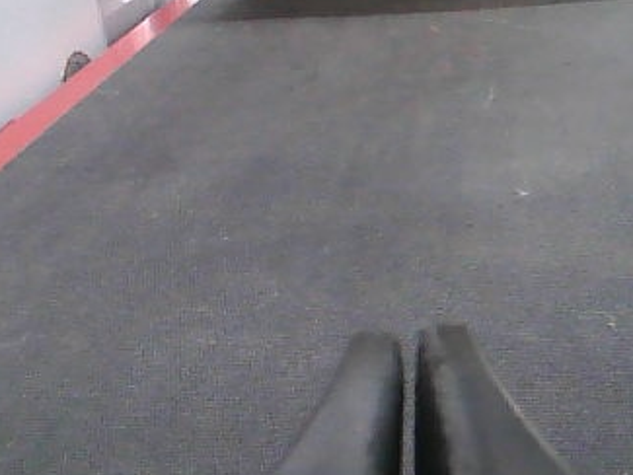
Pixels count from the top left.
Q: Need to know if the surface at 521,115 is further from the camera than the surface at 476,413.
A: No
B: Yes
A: B
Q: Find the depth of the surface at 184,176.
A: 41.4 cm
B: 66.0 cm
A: B
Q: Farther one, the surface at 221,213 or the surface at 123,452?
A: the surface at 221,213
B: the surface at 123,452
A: A
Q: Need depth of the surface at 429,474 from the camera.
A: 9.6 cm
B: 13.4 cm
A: A
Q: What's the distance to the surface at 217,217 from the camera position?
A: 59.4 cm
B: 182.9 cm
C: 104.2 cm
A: A
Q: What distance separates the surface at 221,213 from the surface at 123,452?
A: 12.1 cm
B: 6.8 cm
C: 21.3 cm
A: C
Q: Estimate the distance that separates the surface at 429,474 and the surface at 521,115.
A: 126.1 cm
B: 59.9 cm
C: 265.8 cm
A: B
